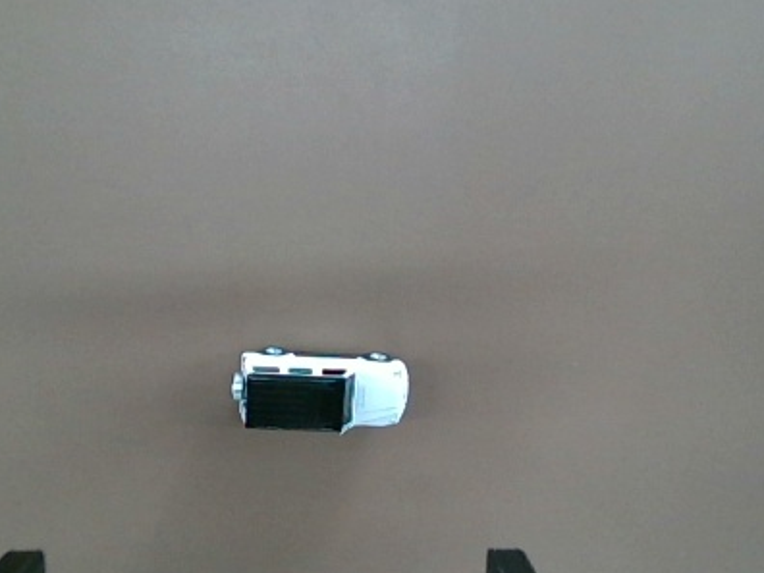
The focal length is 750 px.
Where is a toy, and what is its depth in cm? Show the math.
Pixel: (298, 390)
Opposite edges: (232, 385), (407, 395)
Apparent span = √((407 − 232)² + (395 − 385)²) = 175 px
Real span ≈ 13.0 cm
Distance = focal length × real span / apparent span = 750 × 13.0 / 175 = 55.7 cm
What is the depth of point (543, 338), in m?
0.583
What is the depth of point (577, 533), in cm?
61.7
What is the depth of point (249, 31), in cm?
53.0
